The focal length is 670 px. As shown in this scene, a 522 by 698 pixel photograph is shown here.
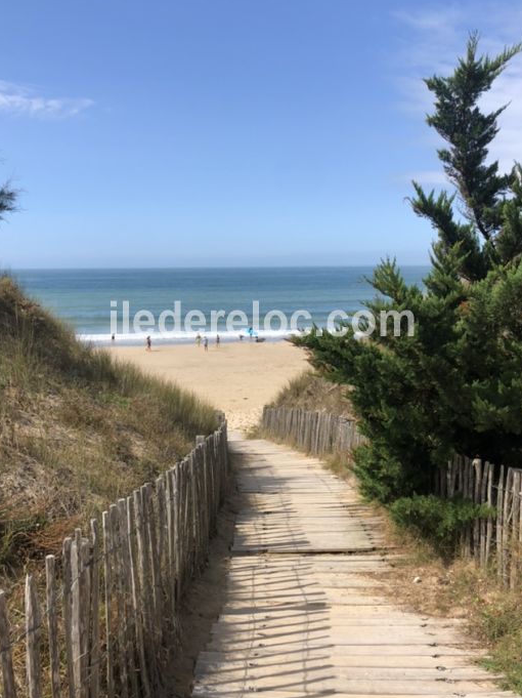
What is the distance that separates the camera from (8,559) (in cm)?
426

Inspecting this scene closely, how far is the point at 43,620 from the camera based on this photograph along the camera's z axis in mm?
3666

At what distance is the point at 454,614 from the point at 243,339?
43.8 metres

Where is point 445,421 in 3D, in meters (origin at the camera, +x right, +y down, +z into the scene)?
(1.59, 0.63, 5.80)

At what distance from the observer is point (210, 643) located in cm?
450

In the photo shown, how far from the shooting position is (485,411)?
5236mm

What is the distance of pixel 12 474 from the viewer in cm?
515

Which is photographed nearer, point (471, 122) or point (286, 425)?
point (471, 122)

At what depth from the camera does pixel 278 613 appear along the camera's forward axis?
4914 mm

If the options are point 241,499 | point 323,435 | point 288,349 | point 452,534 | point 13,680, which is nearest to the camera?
point 13,680

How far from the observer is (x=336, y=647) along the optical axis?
13.8 feet

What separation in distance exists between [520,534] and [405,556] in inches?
68.0

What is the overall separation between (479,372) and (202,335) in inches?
1726

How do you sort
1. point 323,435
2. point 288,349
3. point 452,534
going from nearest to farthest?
point 452,534, point 323,435, point 288,349

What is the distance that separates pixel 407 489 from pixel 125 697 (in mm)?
3626

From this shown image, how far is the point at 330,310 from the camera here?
6625 centimetres

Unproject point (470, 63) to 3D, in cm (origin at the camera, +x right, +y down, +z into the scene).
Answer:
(272, -370, 851)

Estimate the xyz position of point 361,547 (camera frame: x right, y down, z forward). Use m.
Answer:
(0.98, 1.94, 6.62)

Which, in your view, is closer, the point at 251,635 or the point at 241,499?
the point at 251,635

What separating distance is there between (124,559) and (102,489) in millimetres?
1995

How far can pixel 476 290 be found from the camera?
18.7ft

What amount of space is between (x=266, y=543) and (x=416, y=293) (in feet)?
9.79
